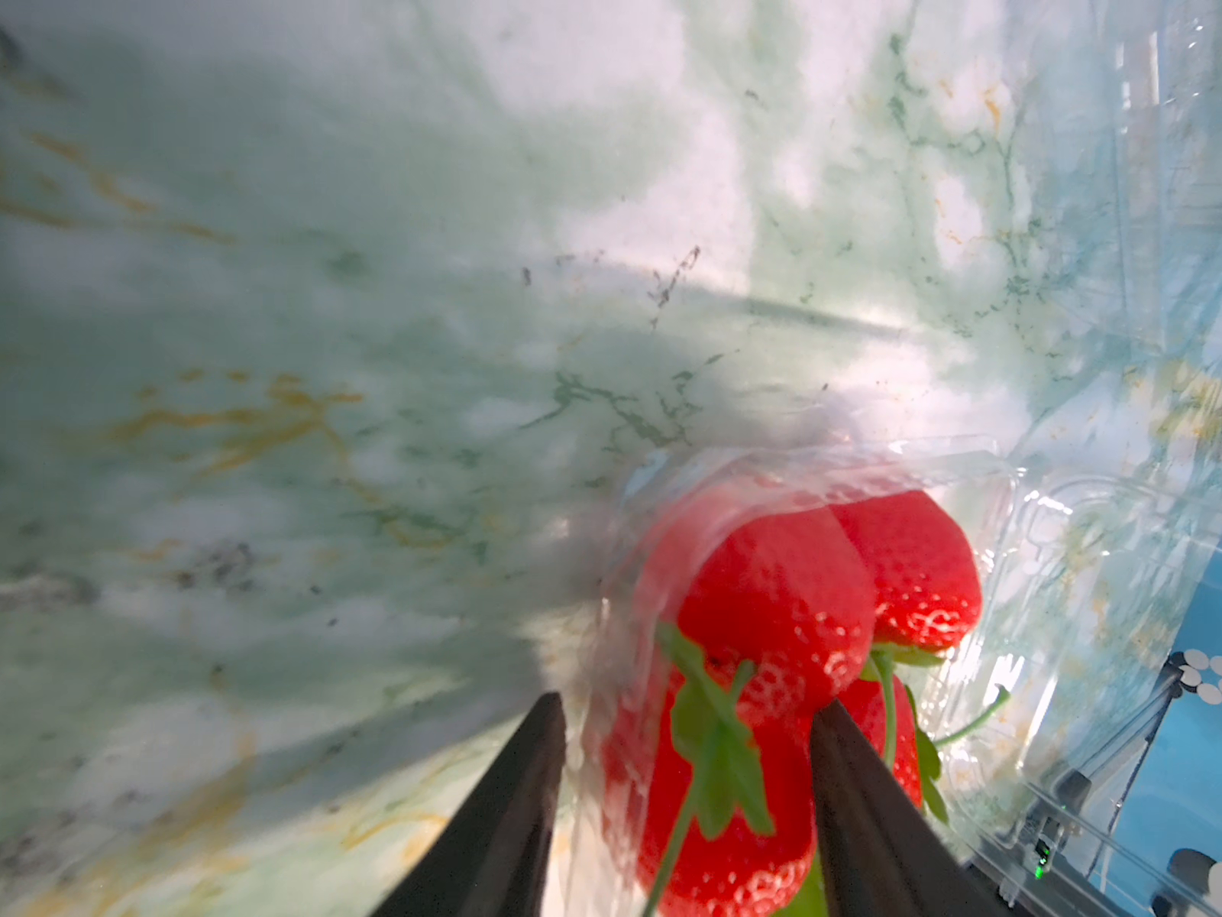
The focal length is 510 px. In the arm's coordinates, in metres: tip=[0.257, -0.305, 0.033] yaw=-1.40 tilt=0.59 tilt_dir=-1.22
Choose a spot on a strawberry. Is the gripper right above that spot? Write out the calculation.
Strawberry: at (910, 542)
Where the gripper would land: (678, 722)
Offset right in the image ~ 0.052 m
Offset up in the image ~ 0.021 m
Image right, in the arm's axes = (cos(yaw), sin(yaw)) = (cos(-1.40), sin(-1.40)) = (0.170, -0.985)
Image up, in the arm's axes = (-sin(yaw), cos(yaw)) = (0.985, 0.170)
Move = offset right * image right + offset up * image up = 0.052 * (0.170, -0.985) + 0.021 * (0.985, 0.170) = (0.030, -0.048) m
New position = tip + move = (0.257, -0.305) + (0.030, -0.048) = (0.287, -0.353) m
Length of the move = sqrt(0.030**2 + (-0.048)**2) = 0.057 m
Lined up (within 0.02 m)? 0.057 >= 0.02, so no
